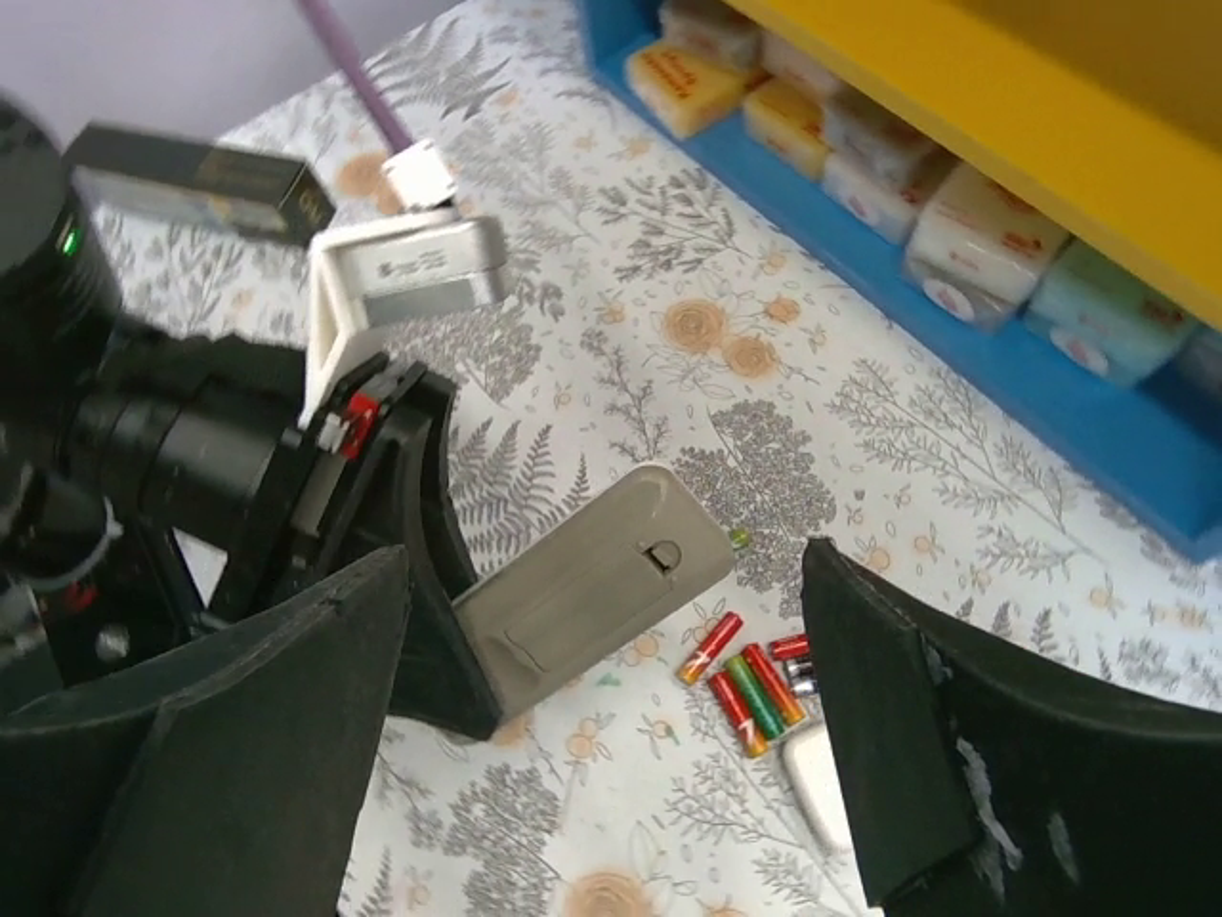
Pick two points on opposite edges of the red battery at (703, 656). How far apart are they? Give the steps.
True span ≈ 4.4 cm
Opposite edges: (683, 681), (737, 615)
Apparent span = √((737 − 683)² + (681 − 615)²) = 85 px
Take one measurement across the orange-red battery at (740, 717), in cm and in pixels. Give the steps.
True span ≈ 4.2 cm
Opposite edges: (716, 673), (760, 753)
Apparent span = √((760 − 716)² + (753 − 673)²) = 91 px
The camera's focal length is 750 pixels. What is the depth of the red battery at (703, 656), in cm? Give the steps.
Depth = focal length × true span ÷ apparent span = 750 × 4.4 ÷ 85 = 38.8 cm
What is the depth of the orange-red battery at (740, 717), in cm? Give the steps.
Depth = focal length × true span ÷ apparent span = 750 × 4.2 ÷ 91 = 34.6 cm
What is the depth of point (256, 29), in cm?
57.8
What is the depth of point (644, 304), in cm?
47.9
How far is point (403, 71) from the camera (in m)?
0.595
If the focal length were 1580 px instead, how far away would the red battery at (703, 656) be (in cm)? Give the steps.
Depth = focal length × true span ÷ apparent span = 1580 × 4.4 ÷ 85 = 81.8 cm
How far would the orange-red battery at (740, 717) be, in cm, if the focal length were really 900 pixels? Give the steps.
Depth = focal length × true span ÷ apparent span = 900 × 4.2 ÷ 91 = 41.5 cm
